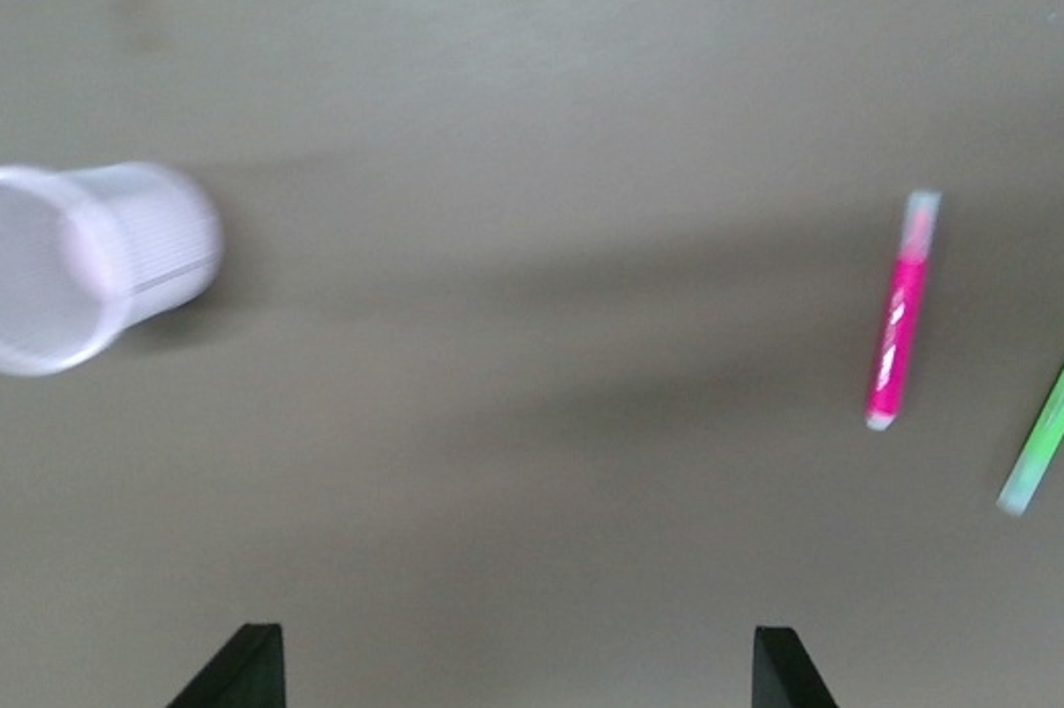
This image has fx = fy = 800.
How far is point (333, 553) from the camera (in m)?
0.486
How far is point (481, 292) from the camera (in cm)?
43.9
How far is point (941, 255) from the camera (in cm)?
42.8
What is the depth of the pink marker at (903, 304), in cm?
44.3
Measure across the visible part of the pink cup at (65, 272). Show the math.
Real span ≈ 8.8 cm
Opposite edges: (63, 170), (67, 367)
Span in the image = √((67 - 63)² + (367 - 170)²) = 197 px
